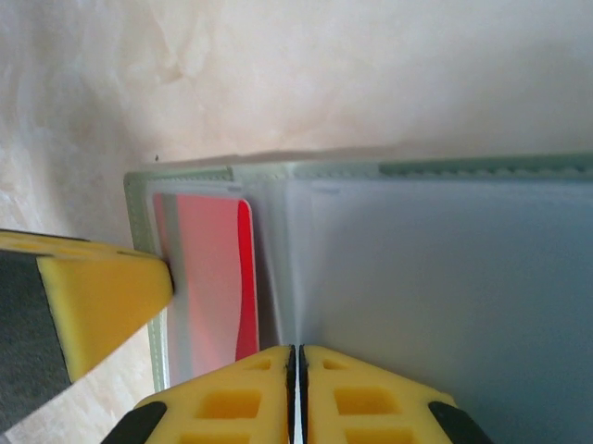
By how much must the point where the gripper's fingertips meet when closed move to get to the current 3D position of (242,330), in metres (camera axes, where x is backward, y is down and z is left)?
(-0.009, -0.006, 0.016)

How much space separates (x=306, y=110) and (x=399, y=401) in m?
0.064

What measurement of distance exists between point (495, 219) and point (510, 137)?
14 millimetres

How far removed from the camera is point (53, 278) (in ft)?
0.302

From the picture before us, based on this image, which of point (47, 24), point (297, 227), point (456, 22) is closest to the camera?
point (456, 22)

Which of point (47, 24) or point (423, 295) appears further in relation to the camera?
point (47, 24)

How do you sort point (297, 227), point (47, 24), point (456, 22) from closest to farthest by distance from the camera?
point (456, 22)
point (297, 227)
point (47, 24)

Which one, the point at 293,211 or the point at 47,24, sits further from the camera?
the point at 47,24

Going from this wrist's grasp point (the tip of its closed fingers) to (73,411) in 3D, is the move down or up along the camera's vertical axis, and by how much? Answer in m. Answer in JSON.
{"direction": "down", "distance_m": 0.091}

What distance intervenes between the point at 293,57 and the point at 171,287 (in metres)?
0.086

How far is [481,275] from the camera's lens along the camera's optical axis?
0.204 feet

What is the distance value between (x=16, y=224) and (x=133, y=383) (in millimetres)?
140

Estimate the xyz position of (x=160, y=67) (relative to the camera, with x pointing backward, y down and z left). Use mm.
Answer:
(-112, -49, 42)

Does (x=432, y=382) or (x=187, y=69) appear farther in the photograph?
(x=187, y=69)

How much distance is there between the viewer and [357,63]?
0.245 feet

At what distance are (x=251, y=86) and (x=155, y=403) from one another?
74 mm

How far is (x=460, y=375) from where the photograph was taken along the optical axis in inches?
2.68

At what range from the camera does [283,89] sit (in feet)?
0.285

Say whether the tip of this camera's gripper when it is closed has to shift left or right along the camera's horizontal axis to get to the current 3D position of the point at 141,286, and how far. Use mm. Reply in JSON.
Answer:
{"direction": "left", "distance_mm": 50}

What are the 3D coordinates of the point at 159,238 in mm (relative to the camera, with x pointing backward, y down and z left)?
(-127, 4, 48)

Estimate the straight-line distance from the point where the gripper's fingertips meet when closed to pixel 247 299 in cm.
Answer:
2.1

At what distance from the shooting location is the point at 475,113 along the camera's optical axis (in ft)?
0.209

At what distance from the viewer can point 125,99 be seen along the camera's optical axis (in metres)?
0.128

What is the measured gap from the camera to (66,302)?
9.4 centimetres

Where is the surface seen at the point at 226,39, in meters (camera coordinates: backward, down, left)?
(-0.094, -0.049, 0.018)

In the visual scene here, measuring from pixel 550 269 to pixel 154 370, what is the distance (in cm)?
15.1

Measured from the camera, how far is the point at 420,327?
7.1 cm
